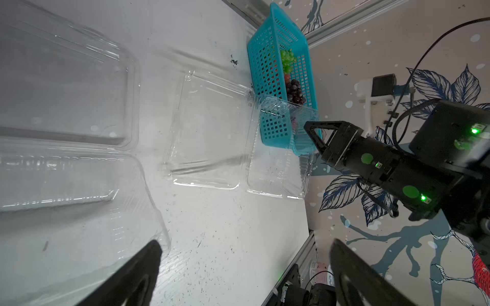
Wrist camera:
Query: side-to-side offset of the turquoise basket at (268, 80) from fingertips
In centimeters, please. Just the number. Use signs: + is right.
Result: 6.3
Query: How far to the left or right of where the gripper is pointing is the container at (80, 216), in centimeters? Just the number. Use signs: + is right.
Result: -18.1
Query: Does the hand have to go higher or lower in its camera image to point at the turquoise basket?
Result: up
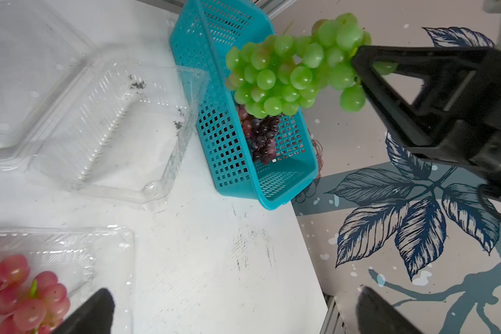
Query: side-to-side offset of the container at (112, 150) from fingertips
In centimeters, please. Just the number. Count right as positive.
Result: -15.0
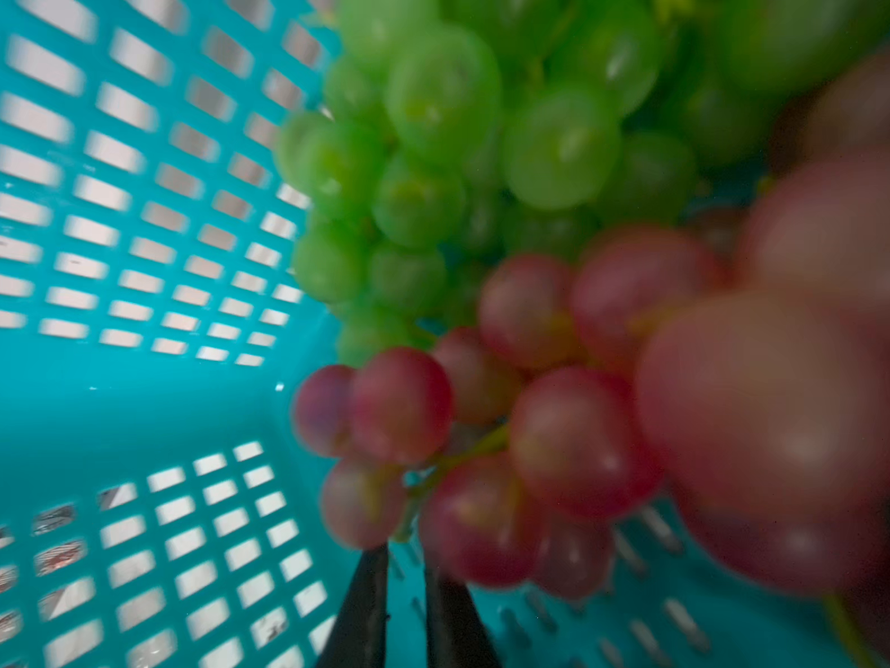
Query: side-to-side offset of the turquoise basket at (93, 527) from fingertips
In centimeters, please. Just the number. Count right as positive.
Result: -8.3
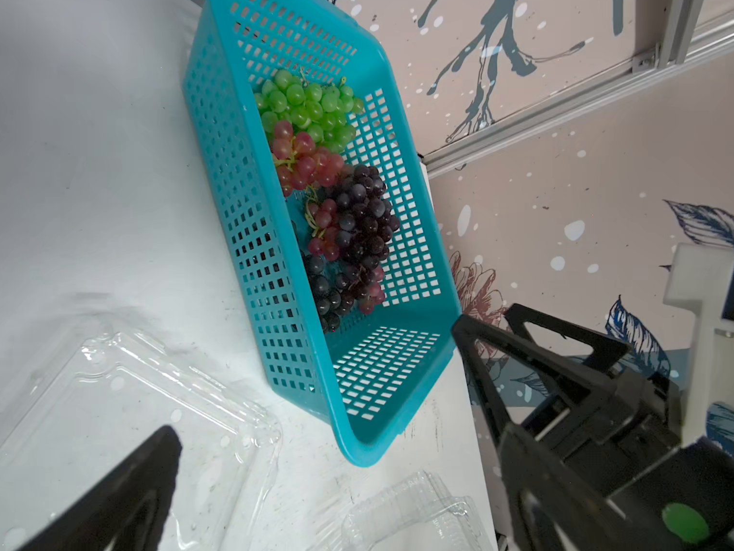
Query: side-to-side offset of the turquoise basket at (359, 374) from fingertips
In centimeters, please. Just the number. Positive means right.
Result: 2.2
